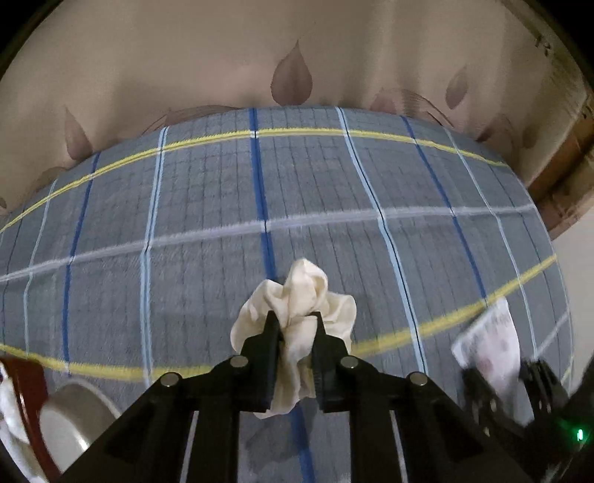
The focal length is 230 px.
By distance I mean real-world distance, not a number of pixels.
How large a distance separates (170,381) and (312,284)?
0.271ft

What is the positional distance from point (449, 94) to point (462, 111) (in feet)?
0.17

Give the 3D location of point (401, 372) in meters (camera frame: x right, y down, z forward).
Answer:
(0.080, 0.087, 0.140)

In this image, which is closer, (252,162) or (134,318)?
(134,318)

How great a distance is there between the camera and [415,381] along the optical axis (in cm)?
6.3

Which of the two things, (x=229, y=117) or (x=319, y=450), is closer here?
(x=319, y=450)

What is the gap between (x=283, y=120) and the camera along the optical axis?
0.717ft

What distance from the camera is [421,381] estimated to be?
0.06 meters

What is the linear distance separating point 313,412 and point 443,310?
0.440 ft

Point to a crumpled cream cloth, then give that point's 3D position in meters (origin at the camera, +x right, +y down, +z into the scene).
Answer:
[300,294], at (0.004, 0.020, 0.118)

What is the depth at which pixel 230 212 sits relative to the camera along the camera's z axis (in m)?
0.18

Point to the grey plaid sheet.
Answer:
(223, 208)

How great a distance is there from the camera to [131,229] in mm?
168

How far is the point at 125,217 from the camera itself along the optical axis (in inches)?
6.74

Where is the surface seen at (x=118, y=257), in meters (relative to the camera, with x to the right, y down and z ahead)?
(-0.153, 0.001, 0.157)

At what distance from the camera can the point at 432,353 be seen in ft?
0.48

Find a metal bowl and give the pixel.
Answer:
(74, 420)

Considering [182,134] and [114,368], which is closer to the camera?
[114,368]

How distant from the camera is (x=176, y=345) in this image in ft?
0.45

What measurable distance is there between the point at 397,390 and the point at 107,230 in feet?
0.81
